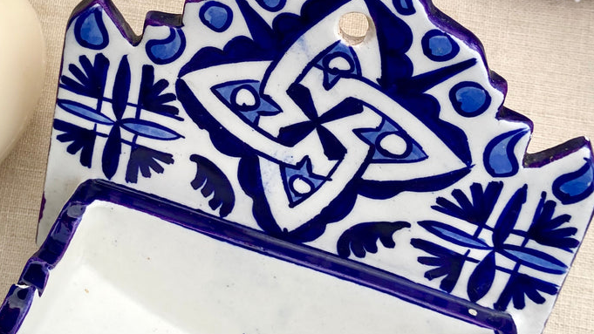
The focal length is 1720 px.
### Between the blue and white soap dish at (278, 312) and the decorative backplate at (330, 130), what's the distance?
52mm

### How far into the scene is the blue and white soap dish at (278, 312), counting from the camera?
432mm

### Depth estimate for the decorative backplate at (330, 130), please.
414mm

### What's the range from the camera to point (315, 186)?
421mm

